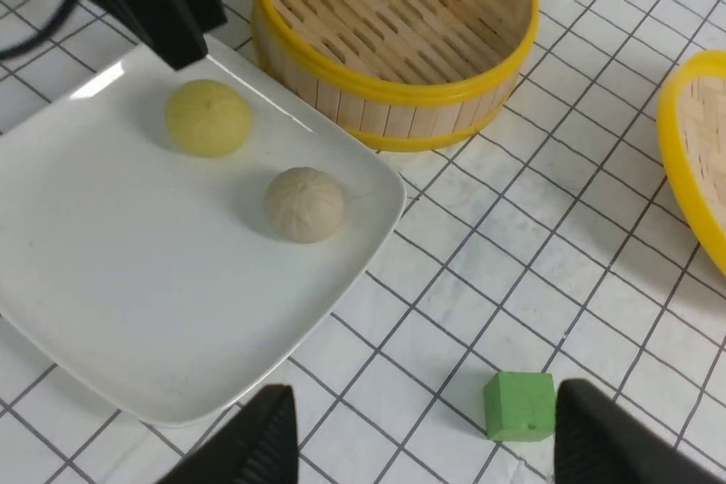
**Sweeping your eyes across this photo in one direction, from which side, right or left, should you start so that the yellow bun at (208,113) is seen before the green cube at (517,392)?**
left

**If a spotlight crossed the photo starting at the right edge, would it light the yellow bun before or after lighting the centre?**
after

**If this photo were flipped upside down, would the green cube at (517,392) appear below the yellow bun?**
no

**If a hand at the photo's centre retreats from the plate at (106,232), does it go left or right?**
right

